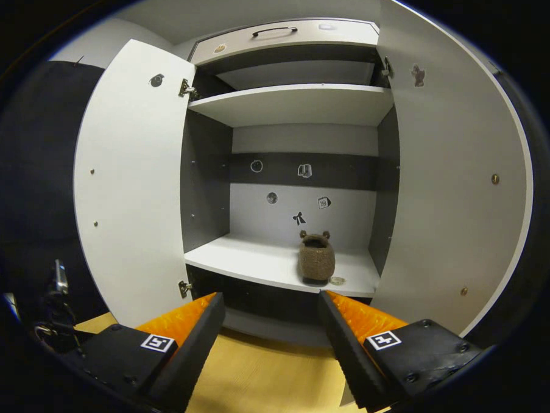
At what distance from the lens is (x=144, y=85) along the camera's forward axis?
258 millimetres

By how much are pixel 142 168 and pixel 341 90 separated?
0.447 meters

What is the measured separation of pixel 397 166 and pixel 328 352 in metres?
0.594

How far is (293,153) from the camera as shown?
61.8 centimetres

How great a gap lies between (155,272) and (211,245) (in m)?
0.223

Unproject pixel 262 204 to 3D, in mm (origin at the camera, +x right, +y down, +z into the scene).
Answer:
(-44, -9, 667)

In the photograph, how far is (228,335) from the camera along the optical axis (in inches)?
19.11

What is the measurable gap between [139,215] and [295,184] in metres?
0.464

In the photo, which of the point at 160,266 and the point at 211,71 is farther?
the point at 211,71

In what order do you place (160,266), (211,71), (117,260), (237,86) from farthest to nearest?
(237,86), (211,71), (160,266), (117,260)

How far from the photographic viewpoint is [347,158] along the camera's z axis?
0.567m

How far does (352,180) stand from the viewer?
56.9 centimetres

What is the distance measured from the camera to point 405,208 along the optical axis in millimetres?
252

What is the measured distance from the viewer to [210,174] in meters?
0.573

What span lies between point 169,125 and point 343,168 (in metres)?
0.509

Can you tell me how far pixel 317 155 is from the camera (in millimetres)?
595

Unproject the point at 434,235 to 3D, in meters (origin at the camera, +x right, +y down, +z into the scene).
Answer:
(0.176, 0.035, 0.158)

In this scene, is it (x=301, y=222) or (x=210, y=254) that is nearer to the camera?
(x=210, y=254)

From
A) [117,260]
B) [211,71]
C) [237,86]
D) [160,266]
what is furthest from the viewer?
[237,86]

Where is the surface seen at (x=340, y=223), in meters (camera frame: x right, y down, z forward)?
(0.207, 0.061, 0.593)

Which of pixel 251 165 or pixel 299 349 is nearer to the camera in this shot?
pixel 299 349

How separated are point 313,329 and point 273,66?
0.853m

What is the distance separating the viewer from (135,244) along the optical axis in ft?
1.040
